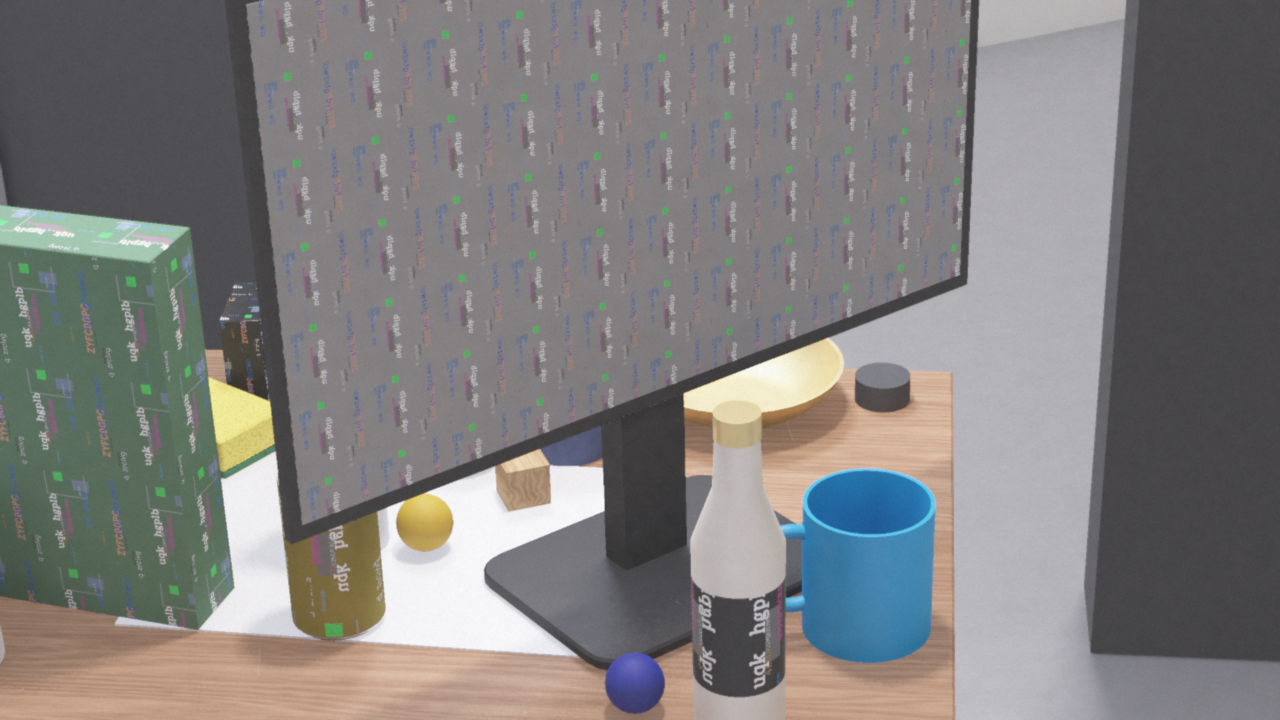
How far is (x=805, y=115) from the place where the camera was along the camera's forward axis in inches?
63.83

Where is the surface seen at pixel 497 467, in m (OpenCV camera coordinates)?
(-0.109, 0.082, 1.796)

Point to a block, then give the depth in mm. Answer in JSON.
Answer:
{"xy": [524, 482], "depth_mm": 1779}

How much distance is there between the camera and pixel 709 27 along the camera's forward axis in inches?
60.62

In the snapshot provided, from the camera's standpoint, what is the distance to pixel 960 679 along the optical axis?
296.1 centimetres

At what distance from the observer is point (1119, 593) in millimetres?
2953

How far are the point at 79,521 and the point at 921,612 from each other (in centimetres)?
58.6

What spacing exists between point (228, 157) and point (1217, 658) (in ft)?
5.15

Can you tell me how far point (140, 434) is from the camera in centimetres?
159.0

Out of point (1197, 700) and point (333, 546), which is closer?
point (333, 546)

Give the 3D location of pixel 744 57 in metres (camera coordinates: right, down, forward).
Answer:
(0.069, -0.201, 1.568)

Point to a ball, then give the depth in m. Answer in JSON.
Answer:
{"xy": [634, 683], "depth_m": 1.534}

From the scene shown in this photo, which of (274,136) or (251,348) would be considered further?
(251,348)

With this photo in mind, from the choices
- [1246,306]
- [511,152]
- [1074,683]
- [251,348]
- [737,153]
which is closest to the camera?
[511,152]

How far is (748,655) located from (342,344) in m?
0.32

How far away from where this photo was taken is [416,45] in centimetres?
140.5

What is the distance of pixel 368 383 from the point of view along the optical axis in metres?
1.47

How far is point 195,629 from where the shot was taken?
1655mm

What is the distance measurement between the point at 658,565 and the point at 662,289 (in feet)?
0.72
